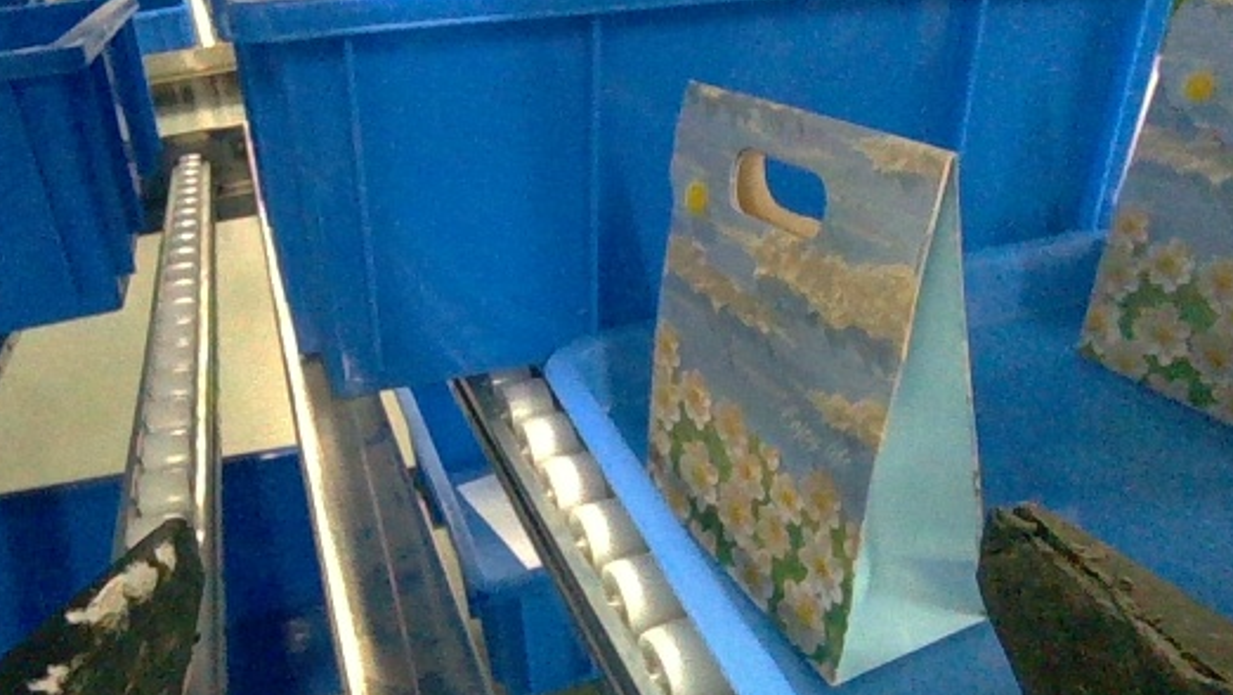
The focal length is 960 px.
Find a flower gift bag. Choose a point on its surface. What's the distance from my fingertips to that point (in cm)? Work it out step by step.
Where the fingertips would meet: pixel (595, 549), depth ≈ 10.0 cm
Flower gift bag: pixel (811, 369), depth ≈ 26.1 cm
Ahead = object depth − fingertip depth = 26.1 − 10.0 = 16.1 cm
Right of the fingertips ≈ 7.3 cm
Down from the fingertips ≈ -1.3 cm
Straight-line distance = √(ahead² + right² + down²) = √(16.1² + 7.3² + (-1.3)²) = 17.7 cm
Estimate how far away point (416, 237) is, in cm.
39.5
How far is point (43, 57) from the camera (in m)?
0.539
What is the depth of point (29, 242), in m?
0.579
